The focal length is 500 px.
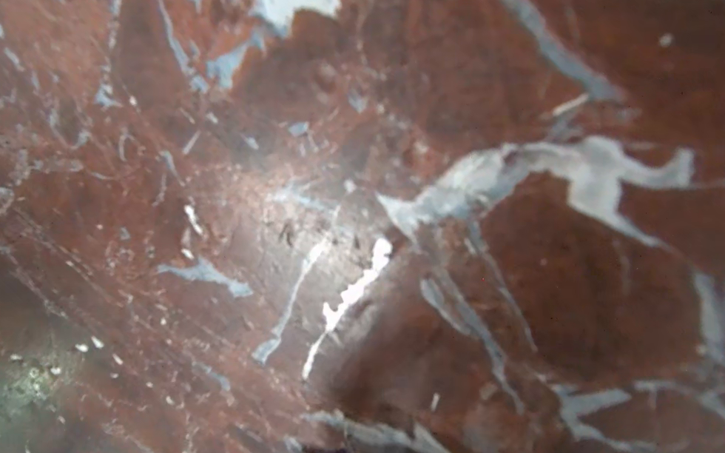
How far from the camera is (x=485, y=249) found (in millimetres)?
80

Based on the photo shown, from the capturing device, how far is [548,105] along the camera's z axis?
69 millimetres

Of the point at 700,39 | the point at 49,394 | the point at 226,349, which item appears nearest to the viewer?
the point at 700,39

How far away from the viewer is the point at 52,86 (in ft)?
0.312

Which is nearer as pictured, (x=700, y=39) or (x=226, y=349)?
(x=700, y=39)

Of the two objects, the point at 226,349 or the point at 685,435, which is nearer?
the point at 685,435

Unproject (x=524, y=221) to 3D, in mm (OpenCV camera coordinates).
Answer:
(24, -1, 76)

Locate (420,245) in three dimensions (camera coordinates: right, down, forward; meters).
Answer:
(0.009, 0.003, 0.083)

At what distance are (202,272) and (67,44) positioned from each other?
0.156 ft

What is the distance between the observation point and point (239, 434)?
11.5 centimetres

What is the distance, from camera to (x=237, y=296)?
0.100m

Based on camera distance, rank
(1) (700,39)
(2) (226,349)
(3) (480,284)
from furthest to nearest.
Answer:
1. (2) (226,349)
2. (3) (480,284)
3. (1) (700,39)

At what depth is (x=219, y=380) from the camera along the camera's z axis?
110 mm

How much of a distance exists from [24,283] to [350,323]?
85 mm

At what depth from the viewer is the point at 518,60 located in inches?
2.69

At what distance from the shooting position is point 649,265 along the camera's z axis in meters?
0.073

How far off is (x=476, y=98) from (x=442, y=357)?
0.043 m

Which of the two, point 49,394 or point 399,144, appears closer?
point 399,144

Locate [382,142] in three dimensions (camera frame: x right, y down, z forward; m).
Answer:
(0.003, -0.012, 0.079)

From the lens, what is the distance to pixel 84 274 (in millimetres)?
112

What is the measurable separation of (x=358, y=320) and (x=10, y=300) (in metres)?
0.094

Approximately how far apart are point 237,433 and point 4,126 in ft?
0.265

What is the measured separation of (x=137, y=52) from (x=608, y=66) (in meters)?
0.076
